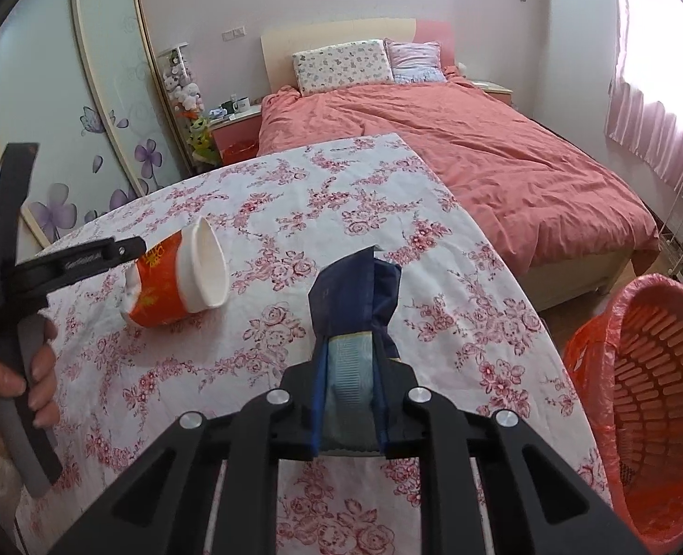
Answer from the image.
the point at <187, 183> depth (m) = 0.4
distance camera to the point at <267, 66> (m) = 1.6
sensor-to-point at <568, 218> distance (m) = 0.6
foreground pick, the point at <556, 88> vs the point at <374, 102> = point at <374, 102>
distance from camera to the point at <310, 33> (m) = 1.5
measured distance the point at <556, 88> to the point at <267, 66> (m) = 2.6
